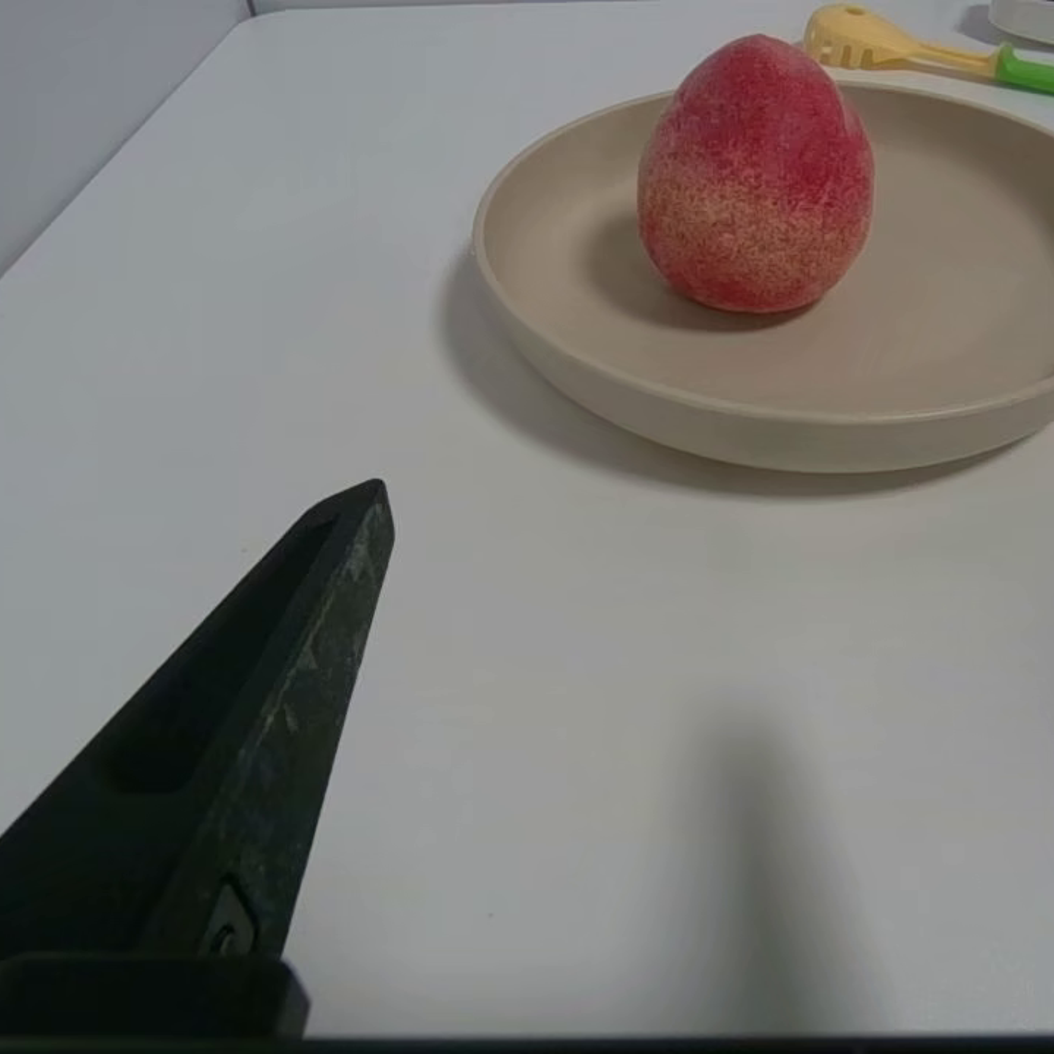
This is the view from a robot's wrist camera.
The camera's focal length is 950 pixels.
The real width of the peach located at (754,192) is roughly 69 millimeters.
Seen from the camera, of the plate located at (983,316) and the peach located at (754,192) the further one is the plate.
